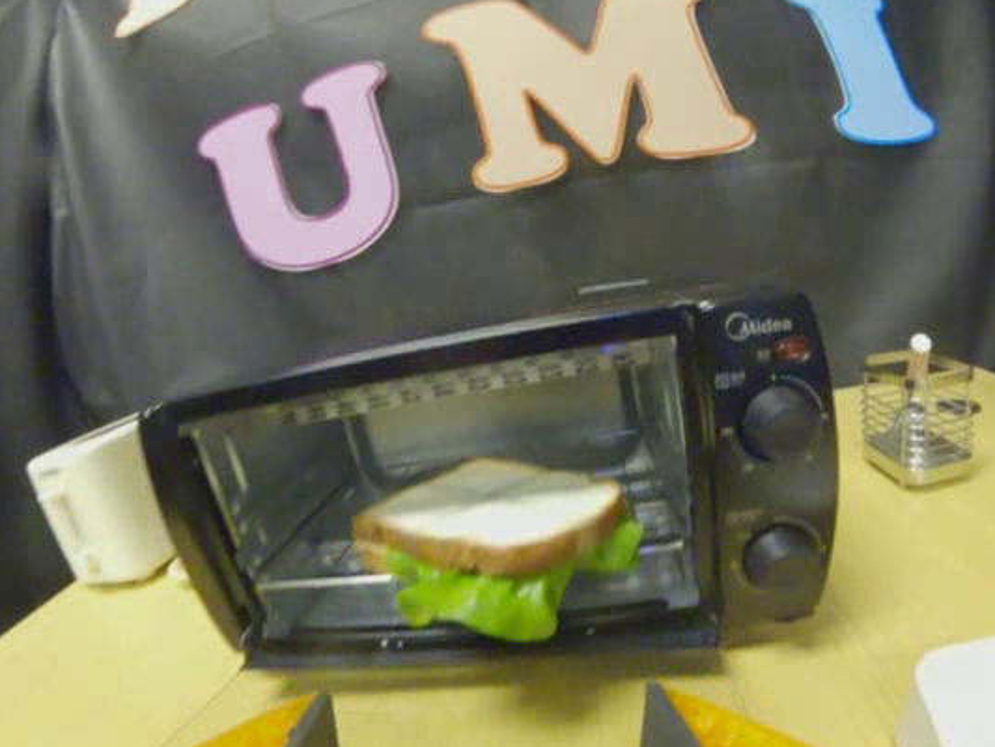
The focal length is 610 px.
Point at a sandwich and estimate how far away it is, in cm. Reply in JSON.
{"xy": [504, 527], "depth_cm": 26.9}
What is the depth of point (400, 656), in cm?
31.1
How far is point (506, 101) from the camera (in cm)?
61.4
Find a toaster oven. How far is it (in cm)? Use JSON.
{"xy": [331, 437], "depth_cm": 44.6}
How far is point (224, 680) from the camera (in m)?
0.355
